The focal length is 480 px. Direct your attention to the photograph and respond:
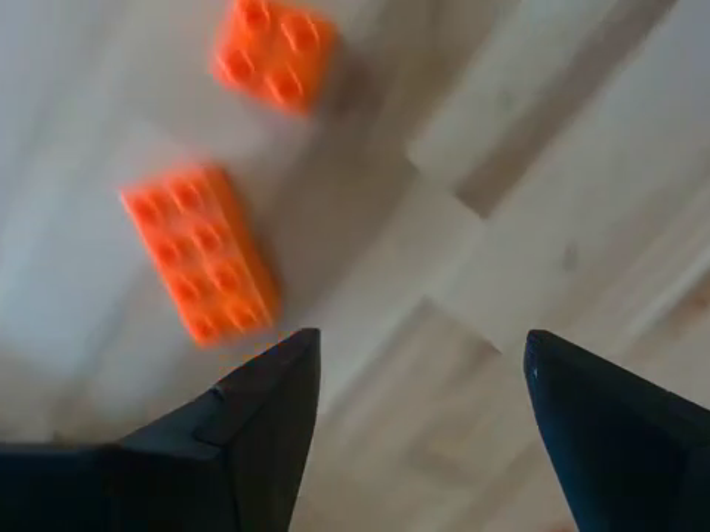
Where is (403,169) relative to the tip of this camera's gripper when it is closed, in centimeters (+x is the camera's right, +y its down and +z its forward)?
(0.1, -5.7, 7.5)

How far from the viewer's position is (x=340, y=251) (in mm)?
195

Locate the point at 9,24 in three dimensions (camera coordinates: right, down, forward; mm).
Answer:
(-118, -83, 172)

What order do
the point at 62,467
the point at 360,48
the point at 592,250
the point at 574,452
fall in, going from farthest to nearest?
1. the point at 592,250
2. the point at 360,48
3. the point at 574,452
4. the point at 62,467

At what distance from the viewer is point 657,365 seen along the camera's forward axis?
0.208 m

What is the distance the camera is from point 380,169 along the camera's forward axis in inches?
7.25

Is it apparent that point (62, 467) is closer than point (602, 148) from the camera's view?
Yes

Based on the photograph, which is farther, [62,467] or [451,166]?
[451,166]

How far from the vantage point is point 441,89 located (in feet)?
0.571

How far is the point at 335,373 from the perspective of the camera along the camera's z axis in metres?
0.213

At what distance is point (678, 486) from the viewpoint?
0.057 metres

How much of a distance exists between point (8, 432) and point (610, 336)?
0.905ft

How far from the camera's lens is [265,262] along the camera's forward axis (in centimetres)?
19.7

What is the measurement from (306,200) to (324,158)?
0.057 feet

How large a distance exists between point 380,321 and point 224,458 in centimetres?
15.0

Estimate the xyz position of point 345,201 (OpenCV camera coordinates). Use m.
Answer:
(-0.003, -0.025, 0.189)

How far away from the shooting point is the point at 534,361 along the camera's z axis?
0.099 meters

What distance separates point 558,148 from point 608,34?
4.2 cm

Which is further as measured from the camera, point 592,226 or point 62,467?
point 592,226

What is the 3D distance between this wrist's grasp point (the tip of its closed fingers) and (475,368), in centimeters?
11.2

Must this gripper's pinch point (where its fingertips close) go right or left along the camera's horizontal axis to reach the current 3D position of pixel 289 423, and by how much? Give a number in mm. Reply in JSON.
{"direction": "left", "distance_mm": 29}

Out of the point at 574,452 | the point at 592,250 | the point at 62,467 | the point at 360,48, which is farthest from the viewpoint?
the point at 592,250

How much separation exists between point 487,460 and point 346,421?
0.072m

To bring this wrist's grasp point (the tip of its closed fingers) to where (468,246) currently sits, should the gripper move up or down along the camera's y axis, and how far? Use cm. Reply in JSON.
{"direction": "up", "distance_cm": 2.8}

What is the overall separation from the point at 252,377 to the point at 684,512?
64 millimetres

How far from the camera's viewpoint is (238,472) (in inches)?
2.42

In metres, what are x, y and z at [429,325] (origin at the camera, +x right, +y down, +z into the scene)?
(0.033, 0.026, 0.205)
